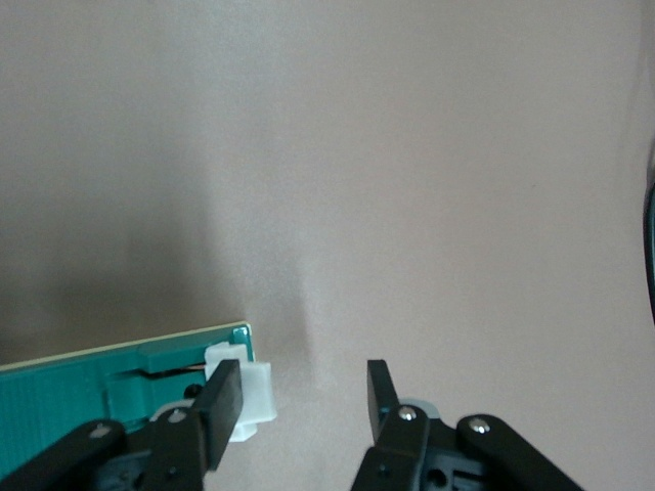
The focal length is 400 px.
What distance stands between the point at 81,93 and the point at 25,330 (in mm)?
125

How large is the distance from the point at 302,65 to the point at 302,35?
2.0cm

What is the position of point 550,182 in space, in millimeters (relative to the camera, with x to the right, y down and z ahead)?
(167, -49, 298)

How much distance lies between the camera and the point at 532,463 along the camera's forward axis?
0.303 feet

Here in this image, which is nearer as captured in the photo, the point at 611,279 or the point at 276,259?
the point at 276,259

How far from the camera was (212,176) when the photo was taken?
225mm

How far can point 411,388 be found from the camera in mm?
251

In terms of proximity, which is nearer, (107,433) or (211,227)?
(107,433)

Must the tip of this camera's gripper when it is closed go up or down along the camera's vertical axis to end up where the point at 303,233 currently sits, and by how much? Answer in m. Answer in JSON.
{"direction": "up", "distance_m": 0.068}

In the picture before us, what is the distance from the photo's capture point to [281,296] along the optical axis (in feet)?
0.759

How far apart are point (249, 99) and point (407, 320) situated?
6.61 inches

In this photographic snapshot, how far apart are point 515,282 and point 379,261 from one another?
0.107m

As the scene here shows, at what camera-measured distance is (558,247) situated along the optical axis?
11.65 inches

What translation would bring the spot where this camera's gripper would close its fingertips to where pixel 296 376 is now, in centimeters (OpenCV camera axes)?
(-0.9, 1.6, 6.6)

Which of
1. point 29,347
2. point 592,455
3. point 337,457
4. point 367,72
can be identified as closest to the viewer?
point 29,347

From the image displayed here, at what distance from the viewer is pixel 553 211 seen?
297mm

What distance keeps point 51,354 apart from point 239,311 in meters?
0.093

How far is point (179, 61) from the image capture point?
22.4cm

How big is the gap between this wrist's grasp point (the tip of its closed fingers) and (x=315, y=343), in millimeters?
71

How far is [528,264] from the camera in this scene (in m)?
0.286

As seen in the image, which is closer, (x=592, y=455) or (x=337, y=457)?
(x=337, y=457)

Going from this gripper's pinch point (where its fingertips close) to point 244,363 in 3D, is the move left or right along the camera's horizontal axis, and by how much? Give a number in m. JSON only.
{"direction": "left", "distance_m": 0.022}

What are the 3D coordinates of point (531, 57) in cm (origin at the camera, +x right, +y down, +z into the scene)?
(15.6, -14.6, 30.3)

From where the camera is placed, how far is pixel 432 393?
0.838 feet

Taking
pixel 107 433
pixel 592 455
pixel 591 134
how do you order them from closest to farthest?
1. pixel 107 433
2. pixel 592 455
3. pixel 591 134

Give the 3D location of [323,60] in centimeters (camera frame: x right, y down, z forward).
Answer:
(-0.4, -11.9, 25.1)

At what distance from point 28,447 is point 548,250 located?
32.6 cm
